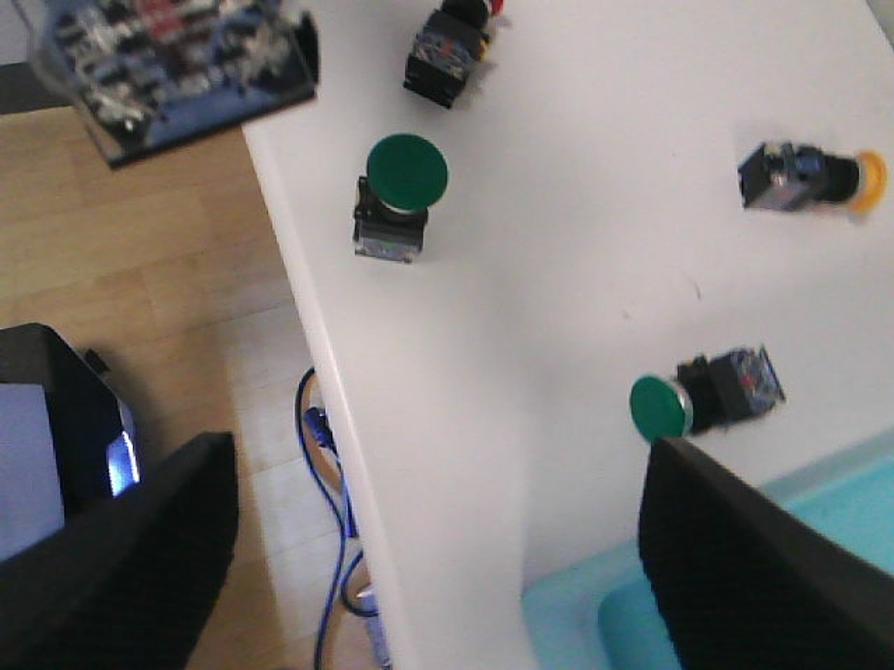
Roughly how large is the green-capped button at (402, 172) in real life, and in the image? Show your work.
Actual size ≈ 3.6 cm
Endpoints: (368, 172), (447, 172)
Size in the image = 447 - 368 = 79 px
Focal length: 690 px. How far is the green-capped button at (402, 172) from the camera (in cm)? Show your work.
Depth = focal length · actual size / size in the image = 690 · 3.6 / 79 = 31.4 cm
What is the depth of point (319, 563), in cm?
104.8
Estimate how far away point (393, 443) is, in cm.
35.0
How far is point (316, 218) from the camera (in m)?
0.376
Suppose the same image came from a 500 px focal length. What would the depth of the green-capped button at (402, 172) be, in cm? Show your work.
Depth = focal length · actual size / size in the image = 500 · 3.6 / 79 = 22.8 cm
